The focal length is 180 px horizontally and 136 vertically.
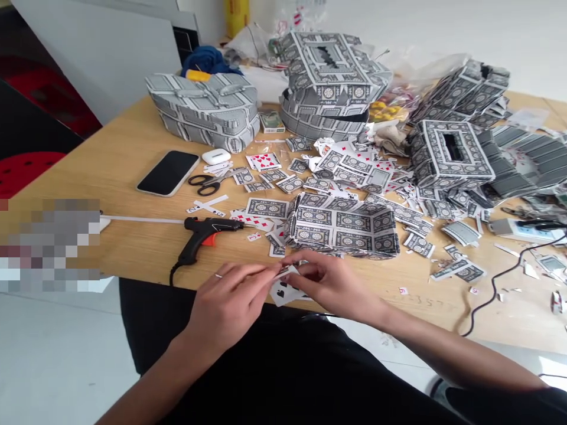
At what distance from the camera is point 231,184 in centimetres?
40.3

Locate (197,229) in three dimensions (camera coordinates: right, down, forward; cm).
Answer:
(-15.0, 3.8, 32.0)

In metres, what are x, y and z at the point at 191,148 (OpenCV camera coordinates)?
(-0.221, -0.203, 0.436)

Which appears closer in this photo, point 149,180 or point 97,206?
point 97,206

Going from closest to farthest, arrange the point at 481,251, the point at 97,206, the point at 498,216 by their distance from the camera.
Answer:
1. the point at 97,206
2. the point at 481,251
3. the point at 498,216

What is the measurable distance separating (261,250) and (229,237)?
0.067 meters

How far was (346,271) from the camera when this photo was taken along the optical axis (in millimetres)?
234

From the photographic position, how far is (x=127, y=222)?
13.11 inches

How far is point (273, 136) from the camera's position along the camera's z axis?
506 mm

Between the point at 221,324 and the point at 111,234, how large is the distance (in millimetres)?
293

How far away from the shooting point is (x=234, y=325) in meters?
0.196

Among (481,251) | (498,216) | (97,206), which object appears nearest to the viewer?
(97,206)

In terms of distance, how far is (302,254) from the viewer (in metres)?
0.262

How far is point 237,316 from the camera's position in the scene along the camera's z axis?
0.193 m

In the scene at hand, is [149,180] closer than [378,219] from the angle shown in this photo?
No

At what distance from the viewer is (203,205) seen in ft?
1.216

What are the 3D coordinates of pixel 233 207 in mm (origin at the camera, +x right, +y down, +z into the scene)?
(-104, -14, 378)

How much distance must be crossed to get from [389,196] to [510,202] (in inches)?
12.78

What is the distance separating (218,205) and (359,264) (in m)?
0.320

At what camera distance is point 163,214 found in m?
0.348

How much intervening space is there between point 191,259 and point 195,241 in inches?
1.51

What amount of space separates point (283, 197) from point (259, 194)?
0.174 ft
